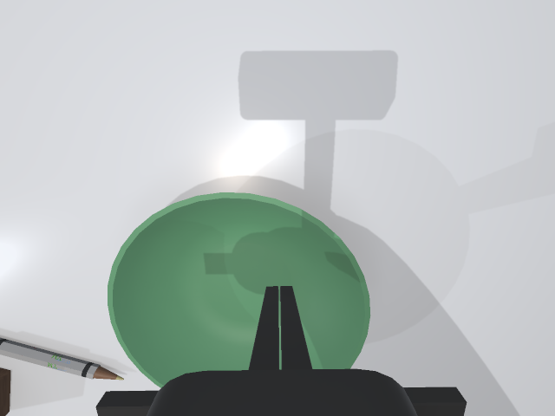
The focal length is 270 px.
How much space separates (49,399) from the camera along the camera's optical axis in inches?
9.22

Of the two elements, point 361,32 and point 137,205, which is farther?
point 137,205

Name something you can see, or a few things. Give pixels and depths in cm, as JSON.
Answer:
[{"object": "pencil", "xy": [55, 360], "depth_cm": 21.1}, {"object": "bowl", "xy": [221, 279], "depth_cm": 18.9}]

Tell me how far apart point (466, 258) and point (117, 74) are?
24.9cm

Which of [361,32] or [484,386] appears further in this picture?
[484,386]

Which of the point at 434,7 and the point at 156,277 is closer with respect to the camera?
the point at 434,7

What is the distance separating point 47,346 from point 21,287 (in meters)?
0.055

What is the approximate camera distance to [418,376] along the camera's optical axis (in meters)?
0.215

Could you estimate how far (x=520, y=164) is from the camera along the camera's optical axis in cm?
16.4

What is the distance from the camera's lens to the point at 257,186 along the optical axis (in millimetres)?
173

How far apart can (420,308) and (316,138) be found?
145 millimetres

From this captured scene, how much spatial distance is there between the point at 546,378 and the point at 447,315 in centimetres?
10.5

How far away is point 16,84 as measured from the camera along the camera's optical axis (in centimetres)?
15.9

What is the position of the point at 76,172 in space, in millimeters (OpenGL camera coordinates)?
(-129, 23, -173)

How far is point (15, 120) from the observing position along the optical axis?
16.5 cm

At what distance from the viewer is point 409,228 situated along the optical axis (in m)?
0.178

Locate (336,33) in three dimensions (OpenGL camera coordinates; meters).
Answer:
(0.032, 0.095, -0.146)

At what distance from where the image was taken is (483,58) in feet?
0.485
